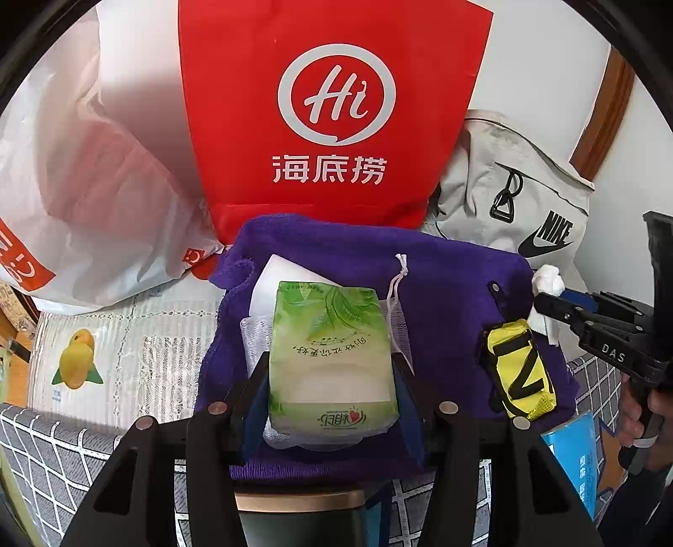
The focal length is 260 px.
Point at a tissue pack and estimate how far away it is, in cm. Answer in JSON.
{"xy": [333, 358], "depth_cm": 10.7}
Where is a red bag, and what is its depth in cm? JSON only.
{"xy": [333, 110], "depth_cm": 15.4}
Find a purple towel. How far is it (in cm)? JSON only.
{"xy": [446, 295], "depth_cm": 25.0}
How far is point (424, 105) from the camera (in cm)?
15.4
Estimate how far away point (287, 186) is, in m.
0.21
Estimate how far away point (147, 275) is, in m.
0.18
